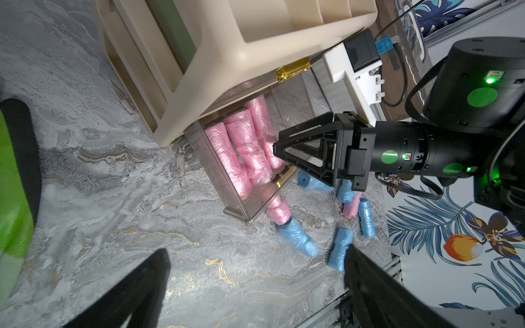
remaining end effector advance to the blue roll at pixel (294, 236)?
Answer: 20.4 centimeters.
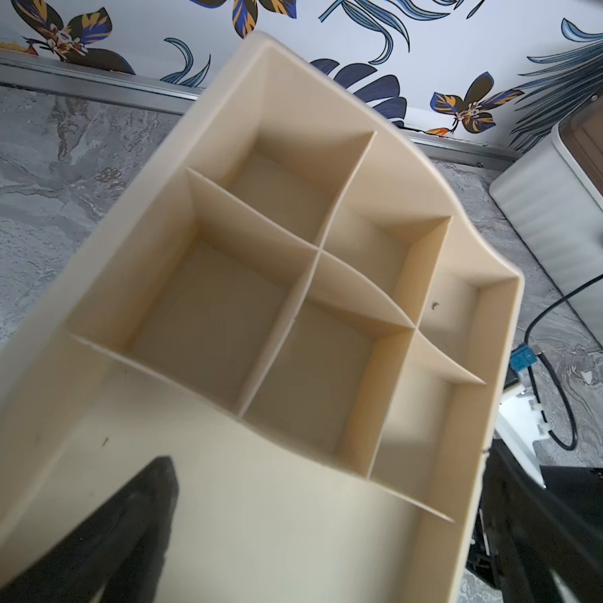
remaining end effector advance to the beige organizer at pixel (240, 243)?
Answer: 6.4 centimeters.
